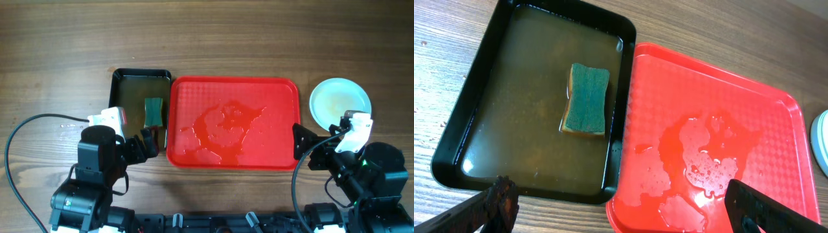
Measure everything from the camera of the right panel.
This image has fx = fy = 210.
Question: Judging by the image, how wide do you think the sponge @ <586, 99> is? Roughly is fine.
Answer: 49 millimetres

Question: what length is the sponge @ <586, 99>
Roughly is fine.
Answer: 90 millimetres

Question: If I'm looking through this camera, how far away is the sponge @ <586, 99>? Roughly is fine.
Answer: 275 millimetres

